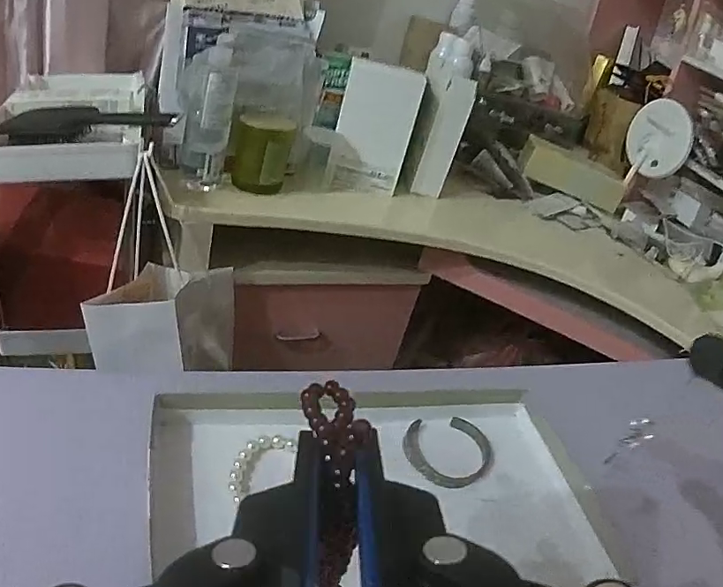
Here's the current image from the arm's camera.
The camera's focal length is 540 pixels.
1. Is the point at (511, 582) nearer to the point the photo was taken from than the point at (407, 358)?
yep
2. Is the point at (86, 54) nearer to the point the photo was taken from than the point at (705, 161)?
yep
3. Is the point at (550, 523) nearer to the point the photo was taken from than the point at (48, 3)?
yep
